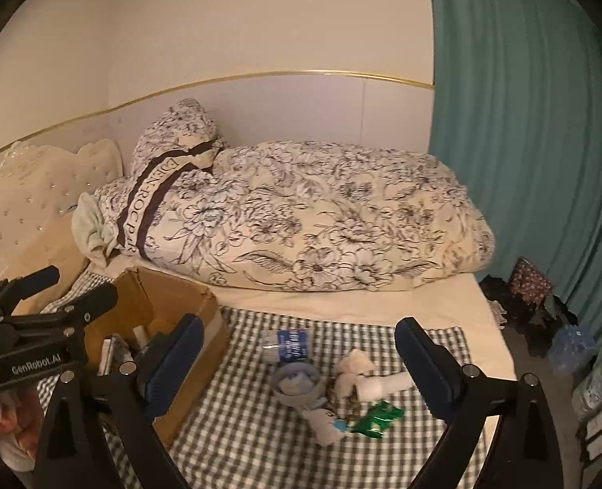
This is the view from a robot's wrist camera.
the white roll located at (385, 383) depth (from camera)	13.3 inches.
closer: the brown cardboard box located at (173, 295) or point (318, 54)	The brown cardboard box located at (173, 295).
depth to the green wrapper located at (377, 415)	11.5 inches.
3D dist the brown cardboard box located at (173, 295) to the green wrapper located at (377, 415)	16.1 inches.
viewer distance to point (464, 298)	20.7 inches.
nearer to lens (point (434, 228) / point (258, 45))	Point (434, 228).
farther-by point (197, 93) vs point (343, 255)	21.1 inches.
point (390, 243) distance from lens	21.8 inches.
